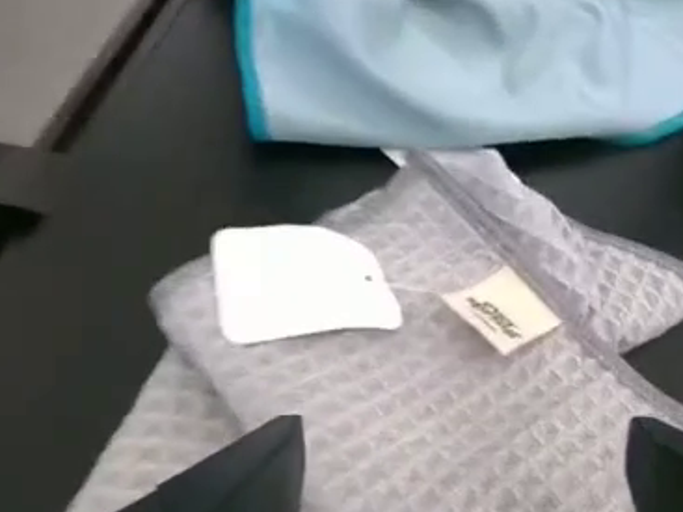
- Can you tell how far the small label is from the camera (cm)? No need to be exact.
- Around 17 centimetres
- How far away from the viewer does the grey waffle towel at (447,462) sit (cm)? No need to be exact.
- Around 15 centimetres
- For a 3 centimetres opening, is the white tag narrow enough? Yes or no?
- No
- Camera-wise, the blue towel at (531,66) or the white tag, which is closer?
- The white tag
